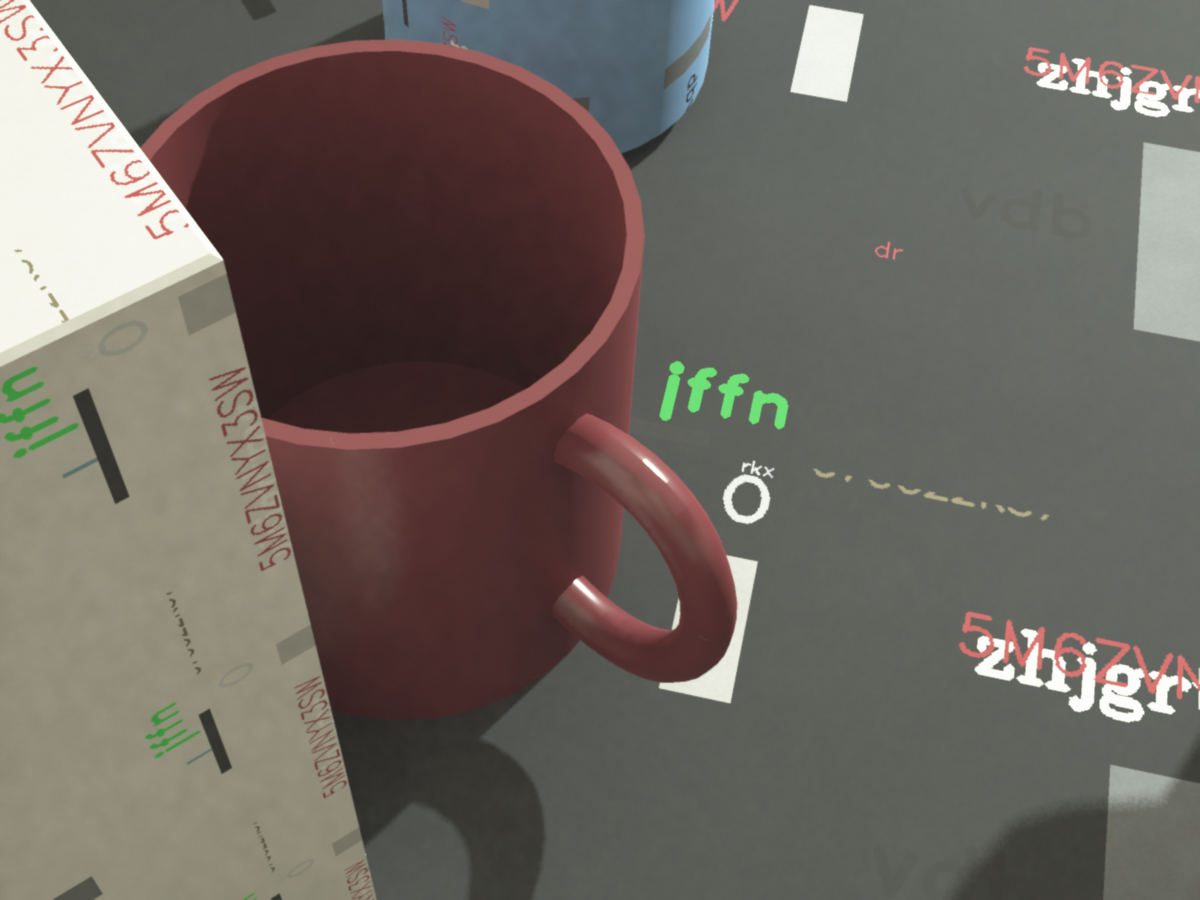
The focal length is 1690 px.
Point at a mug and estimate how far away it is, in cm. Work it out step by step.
Pixel: (436, 307)
Edges: (345, 42), (556, 663)
Size in pixels = sqrt((556 - 345)**2 + (663 - 42)**2) = 656 px
Real size ~ 13.0 cm
Depth = focal length * real size / size in pixels = 1690 * 13.0 / 656 = 33.5 cm
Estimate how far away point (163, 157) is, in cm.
29.7
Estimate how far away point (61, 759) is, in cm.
20.5
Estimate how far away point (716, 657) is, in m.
0.299
